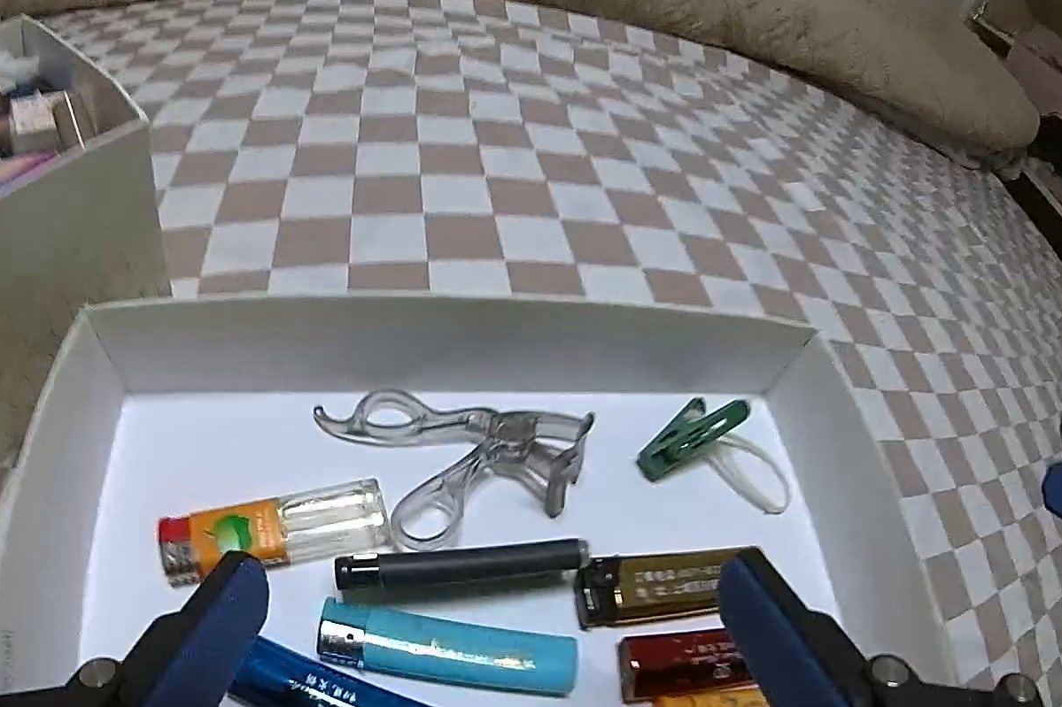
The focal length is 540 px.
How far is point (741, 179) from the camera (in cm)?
38.9
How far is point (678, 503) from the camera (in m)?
0.210
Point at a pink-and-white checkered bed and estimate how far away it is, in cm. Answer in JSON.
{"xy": [583, 149], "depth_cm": 35.6}
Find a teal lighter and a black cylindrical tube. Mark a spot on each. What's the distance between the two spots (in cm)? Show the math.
Teal lighter: at (450, 649), depth ≈ 15.3 cm
Black cylindrical tube: at (459, 563), depth ≈ 16.8 cm
Gap across the image ≈ 2.4 cm
Depth gap = 16.8 - 15.3 = 1.5 cm
Straight-line distance = √(gap across the image² + depth gap²) = √(2.4² + 1.5²) = 2.8 cm
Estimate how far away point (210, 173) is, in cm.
28.2
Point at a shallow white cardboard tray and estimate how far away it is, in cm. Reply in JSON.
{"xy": [450, 344], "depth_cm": 20.2}
